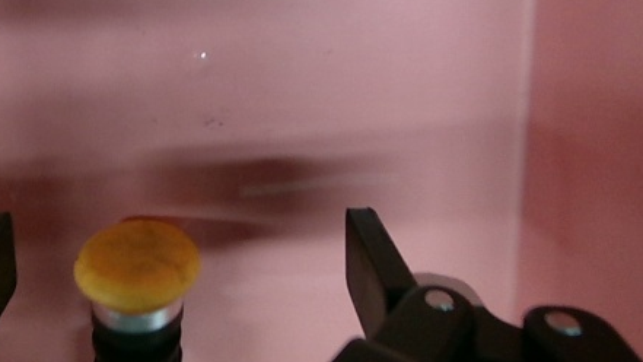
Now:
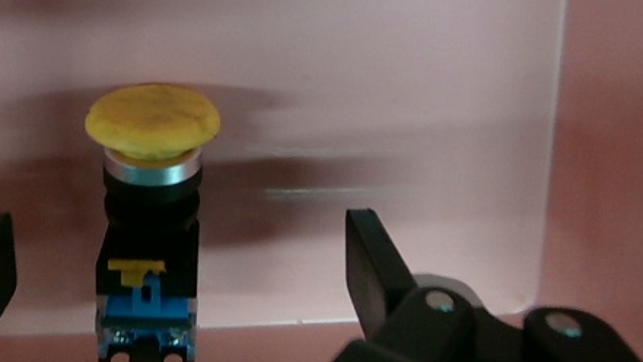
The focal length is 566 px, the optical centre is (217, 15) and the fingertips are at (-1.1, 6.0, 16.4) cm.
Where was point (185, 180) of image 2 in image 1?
[168, 324]
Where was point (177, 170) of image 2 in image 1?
[160, 315]
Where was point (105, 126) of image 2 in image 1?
[92, 278]
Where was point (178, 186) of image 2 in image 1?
[161, 330]
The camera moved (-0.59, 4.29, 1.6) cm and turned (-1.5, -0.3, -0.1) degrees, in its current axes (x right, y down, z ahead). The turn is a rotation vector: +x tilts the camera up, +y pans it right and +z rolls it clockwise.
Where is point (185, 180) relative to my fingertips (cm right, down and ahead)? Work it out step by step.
Same point in image 1: (168, 324)
Lens distortion: small
Without the rotation = (168, 324) rotated by (1.5, 0.3, 0.1) degrees = (171, 305)
Parallax in y = 305 - 180 = 125 px
Pixels from centre = 305 - 15 = 290 px
Depth = (focal length × move down - pixels from centre × move ahead) / parallax = (566 × 4.29 - 290 × 1.6) / 125 = (2428.14 - 464) / 125 = 1964.14 / 125 = 15.7 cm
Right of the camera = (x - centre x) × depth / focal length = (185 - 217) × 15.7 / 566 = -0.9 cm
Down from the camera = (y - centre y) × depth / focal length = (180 - 15) × 15.7 / 566 = 4.6 cm
Offset = (right, down, depth) - fingertips = (-0.9, 4.6, 15.7) - (-1.1, 6.0, 16.4) = (0.2, -1.4, -0.7) cm
If I closed now, would that point be between the fingertips? maybe
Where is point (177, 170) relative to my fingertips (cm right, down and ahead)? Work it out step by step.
Same point in image 1: (160, 315)
Lens distortion: small
Without the rotation = (160, 315) rotated by (1.5, 0.3, 0.1) degrees = (163, 296)
Parallax in y = 296 - 170 = 126 px
Pixels from centre = 296 - 15 = 281 px
Depth = (focal length × move down - pixels from centre × move ahead) / parallax = (566 × 4.29 - 281 × 1.6) / 126 = (2428.14 - 449.6) / 126 = 1978.54 / 126 = 15.7 cm
Right of the camera = (x - centre x) × depth / focal length = (177 - 217) × 15.7 / 566 = -1.1 cm
Down from the camera = (y - centre y) × depth / focal length = (170 - 15) × 15.7 / 566 = 4.3 cm
Offset = (right, down, depth) - fingertips = (-1.1, 4.3, 15.7) - (-1.1, 6.0, 16.4) = (0.0, -1.7, -0.7) cm
If I closed now, would that point be between the fingertips? maybe
